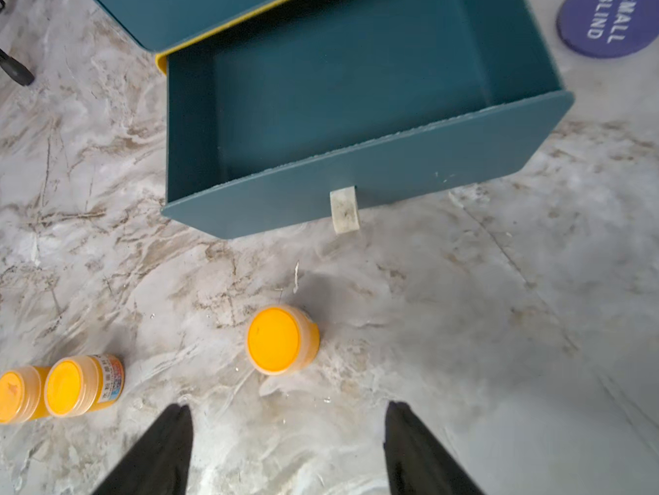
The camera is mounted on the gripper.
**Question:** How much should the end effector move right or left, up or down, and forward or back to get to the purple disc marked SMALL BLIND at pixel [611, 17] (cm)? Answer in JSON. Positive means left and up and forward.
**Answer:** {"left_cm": -17.8, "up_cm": 10.5, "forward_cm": 15.2}

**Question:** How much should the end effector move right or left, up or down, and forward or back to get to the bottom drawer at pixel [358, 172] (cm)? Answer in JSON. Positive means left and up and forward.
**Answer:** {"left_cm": -3.3, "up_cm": 4.0, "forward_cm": 9.3}

